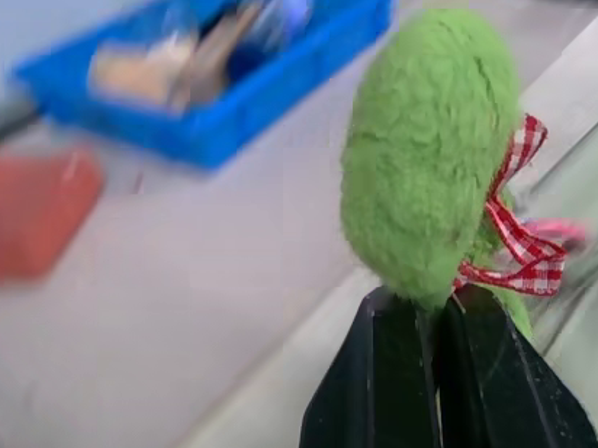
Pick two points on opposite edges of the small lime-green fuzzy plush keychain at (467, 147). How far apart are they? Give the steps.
True size ≈ 4.0 cm
Edge pixels: (429, 309), (495, 31)
Size in the image = √((495 − 429)² + (309 − 31)²) = 286 px
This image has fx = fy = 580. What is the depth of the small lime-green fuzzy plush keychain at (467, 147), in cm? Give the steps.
Depth = focal length × true size ÷ size in the image = 580 × 4.0 ÷ 286 = 8.1 cm
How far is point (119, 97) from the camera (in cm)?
47.2
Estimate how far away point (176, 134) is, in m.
0.453
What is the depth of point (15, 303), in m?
0.393
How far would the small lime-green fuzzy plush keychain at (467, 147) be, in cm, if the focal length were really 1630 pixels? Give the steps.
Depth = focal length × true size ÷ size in the image = 1630 × 4.0 ÷ 286 = 22.8 cm
